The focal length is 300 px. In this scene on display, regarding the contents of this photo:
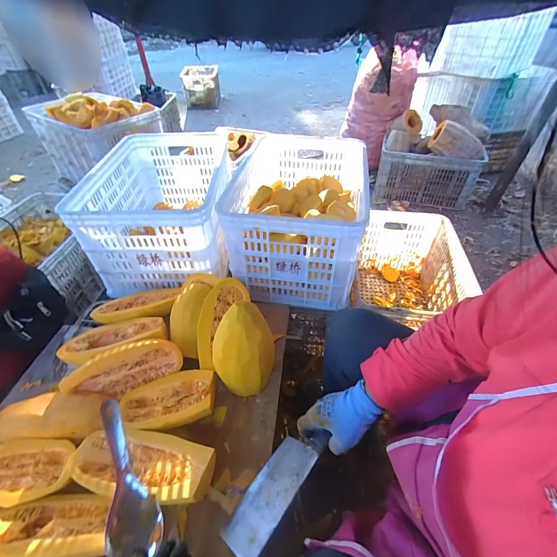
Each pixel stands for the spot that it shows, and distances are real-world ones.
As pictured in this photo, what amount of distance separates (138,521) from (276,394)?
1.094ft

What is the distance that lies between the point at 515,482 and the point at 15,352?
37.15 inches

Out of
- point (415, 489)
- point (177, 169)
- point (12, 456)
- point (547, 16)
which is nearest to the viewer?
point (415, 489)

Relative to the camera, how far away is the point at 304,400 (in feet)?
2.966

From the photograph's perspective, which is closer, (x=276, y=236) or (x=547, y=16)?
(x=276, y=236)

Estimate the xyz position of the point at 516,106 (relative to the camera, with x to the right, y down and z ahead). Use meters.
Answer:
(1.420, -1.022, 1.805)

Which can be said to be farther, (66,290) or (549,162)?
(549,162)

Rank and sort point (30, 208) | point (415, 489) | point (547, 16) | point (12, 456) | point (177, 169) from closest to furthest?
1. point (415, 489)
2. point (12, 456)
3. point (177, 169)
4. point (30, 208)
5. point (547, 16)

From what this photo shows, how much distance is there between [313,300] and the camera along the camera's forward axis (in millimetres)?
844

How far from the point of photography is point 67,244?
3.524ft

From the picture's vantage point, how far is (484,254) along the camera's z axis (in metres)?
1.463

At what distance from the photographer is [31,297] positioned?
2.428ft

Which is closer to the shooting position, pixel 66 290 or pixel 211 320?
pixel 211 320

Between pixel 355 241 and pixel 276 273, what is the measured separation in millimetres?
223

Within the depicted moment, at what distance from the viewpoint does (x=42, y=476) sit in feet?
1.674

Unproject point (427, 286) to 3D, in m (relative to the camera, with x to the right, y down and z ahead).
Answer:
(0.611, 0.035, 1.219)

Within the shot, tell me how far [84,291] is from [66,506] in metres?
0.868

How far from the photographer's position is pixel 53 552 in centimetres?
40.8

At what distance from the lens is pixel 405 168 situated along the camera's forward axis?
5.682 feet

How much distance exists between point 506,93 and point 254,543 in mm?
2419

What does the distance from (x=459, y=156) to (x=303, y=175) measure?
102.6cm

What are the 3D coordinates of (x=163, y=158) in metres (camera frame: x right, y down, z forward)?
(-0.418, -0.432, 1.107)

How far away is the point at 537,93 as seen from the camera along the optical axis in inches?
68.17
